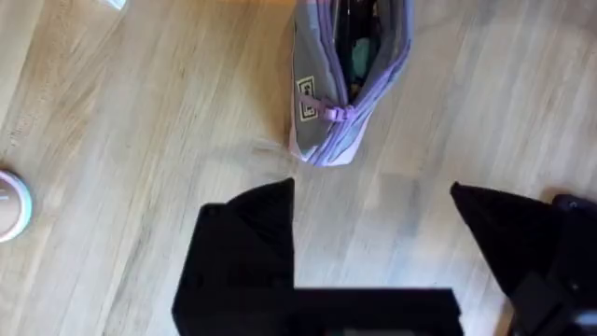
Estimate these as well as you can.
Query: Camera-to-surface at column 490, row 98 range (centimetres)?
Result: Roughly 37.8 cm.
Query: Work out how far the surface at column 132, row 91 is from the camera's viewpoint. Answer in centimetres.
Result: Roughly 38.6 cm.
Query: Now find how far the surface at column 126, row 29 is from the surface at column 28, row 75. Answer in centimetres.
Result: Roughly 12.4 cm.
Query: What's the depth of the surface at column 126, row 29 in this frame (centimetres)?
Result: Roughly 38.6 cm.
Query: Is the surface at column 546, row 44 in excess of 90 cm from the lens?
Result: Nope.
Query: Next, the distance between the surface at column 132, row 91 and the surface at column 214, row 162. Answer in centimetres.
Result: Roughly 12.3 cm.
